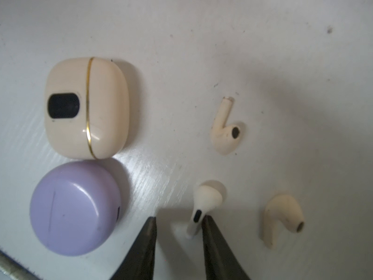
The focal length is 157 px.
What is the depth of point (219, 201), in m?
0.10
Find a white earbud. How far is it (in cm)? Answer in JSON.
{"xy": [204, 201], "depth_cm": 9.4}
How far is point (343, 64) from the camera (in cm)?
9.3
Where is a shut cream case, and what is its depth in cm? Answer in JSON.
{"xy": [85, 109], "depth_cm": 8.0}
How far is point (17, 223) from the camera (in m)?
0.11
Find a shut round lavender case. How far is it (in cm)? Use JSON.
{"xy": [76, 213], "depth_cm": 8.3}
